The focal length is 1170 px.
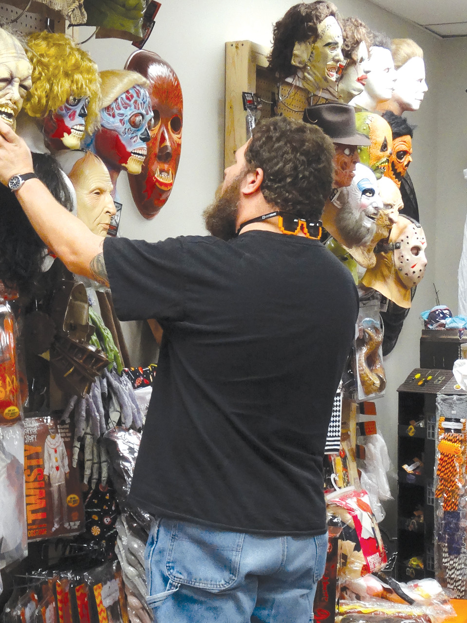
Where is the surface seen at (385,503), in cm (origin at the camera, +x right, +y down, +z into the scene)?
(75, 95, 581)

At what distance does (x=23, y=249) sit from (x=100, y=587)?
902 millimetres

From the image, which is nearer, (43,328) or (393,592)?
(43,328)

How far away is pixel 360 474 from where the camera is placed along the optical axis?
5.07 meters

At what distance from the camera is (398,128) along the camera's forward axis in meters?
4.88

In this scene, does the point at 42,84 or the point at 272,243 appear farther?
the point at 42,84

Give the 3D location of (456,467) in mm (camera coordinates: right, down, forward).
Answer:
(936, 655, 4933)

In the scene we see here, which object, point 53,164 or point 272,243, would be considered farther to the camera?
point 53,164

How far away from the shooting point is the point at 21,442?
2.92m

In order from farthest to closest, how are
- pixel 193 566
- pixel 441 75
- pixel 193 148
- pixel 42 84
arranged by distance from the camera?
pixel 441 75 > pixel 193 148 > pixel 42 84 > pixel 193 566

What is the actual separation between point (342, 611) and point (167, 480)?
2123mm

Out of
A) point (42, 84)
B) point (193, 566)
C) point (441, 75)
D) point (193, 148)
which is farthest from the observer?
point (441, 75)

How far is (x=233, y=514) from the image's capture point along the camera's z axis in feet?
7.14

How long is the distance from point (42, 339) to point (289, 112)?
4.91 feet

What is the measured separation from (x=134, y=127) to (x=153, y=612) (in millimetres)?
1404

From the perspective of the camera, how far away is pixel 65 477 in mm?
3105

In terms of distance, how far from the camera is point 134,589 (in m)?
3.09

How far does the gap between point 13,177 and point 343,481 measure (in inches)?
105

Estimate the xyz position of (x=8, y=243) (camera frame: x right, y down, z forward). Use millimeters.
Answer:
(-550, -164, 2859)

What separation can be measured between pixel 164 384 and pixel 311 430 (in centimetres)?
30

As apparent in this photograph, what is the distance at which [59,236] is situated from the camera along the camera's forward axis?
2.27 metres

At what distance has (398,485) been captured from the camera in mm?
5465

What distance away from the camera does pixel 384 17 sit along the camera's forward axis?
5.83 m
